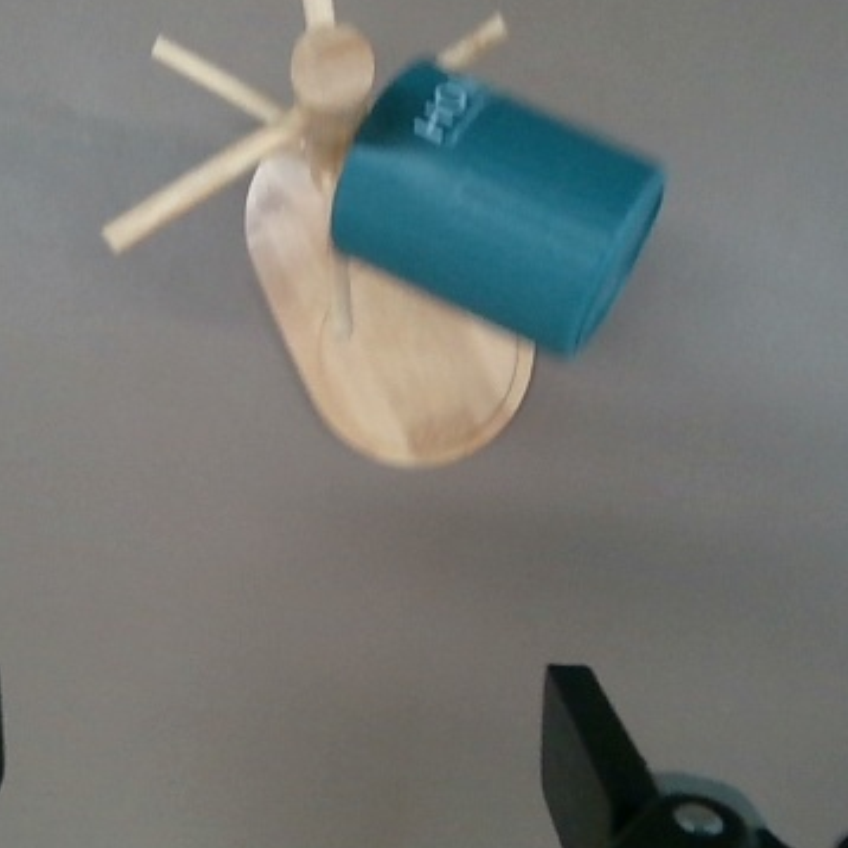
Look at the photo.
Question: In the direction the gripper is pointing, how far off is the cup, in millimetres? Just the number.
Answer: 149

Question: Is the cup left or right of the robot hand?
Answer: right

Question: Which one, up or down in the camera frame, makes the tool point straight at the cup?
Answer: up

